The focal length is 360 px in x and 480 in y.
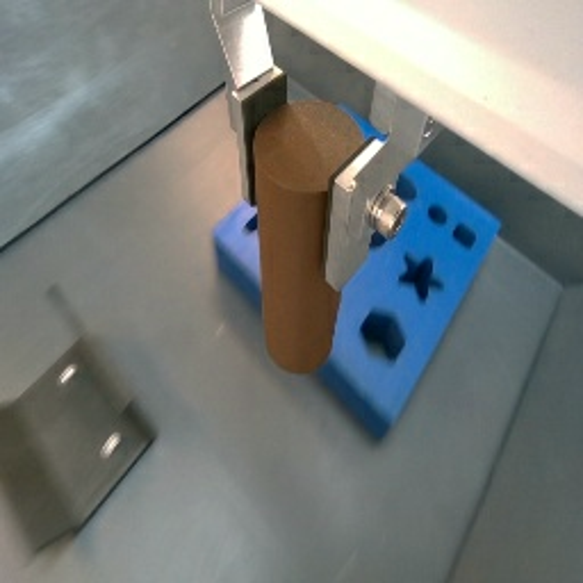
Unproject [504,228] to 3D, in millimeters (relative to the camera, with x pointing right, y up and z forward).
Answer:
(274, 59, 440)

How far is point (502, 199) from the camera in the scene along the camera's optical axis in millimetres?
426

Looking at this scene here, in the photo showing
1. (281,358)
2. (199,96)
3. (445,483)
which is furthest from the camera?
(199,96)

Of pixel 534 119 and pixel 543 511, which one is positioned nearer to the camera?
pixel 534 119

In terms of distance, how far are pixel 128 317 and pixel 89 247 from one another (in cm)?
9.6

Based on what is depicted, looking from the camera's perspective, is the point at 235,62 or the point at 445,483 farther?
the point at 445,483

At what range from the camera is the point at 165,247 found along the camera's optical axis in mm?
428

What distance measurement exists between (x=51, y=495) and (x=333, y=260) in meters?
0.310

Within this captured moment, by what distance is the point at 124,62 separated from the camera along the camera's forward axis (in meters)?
0.478

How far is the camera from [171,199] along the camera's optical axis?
0.459 meters

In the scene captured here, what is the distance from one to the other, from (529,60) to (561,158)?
0.046ft

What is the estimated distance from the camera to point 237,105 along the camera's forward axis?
4.98 inches

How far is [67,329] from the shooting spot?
14.91 inches

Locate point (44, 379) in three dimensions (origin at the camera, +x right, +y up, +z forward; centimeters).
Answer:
(-23.7, -6.5, 34.7)

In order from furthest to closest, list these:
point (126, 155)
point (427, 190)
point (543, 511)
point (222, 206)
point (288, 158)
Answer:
point (126, 155) > point (222, 206) > point (427, 190) > point (543, 511) > point (288, 158)

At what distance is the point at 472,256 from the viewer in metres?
0.373

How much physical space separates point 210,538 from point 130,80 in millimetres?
444

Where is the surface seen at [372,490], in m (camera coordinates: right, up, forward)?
(0.080, -0.137, 0.322)

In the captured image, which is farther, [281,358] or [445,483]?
[445,483]

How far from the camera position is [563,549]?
0.256 m

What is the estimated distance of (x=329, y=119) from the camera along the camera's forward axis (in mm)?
131

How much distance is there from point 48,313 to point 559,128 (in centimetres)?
44.8

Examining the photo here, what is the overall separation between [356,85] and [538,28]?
0.485 meters
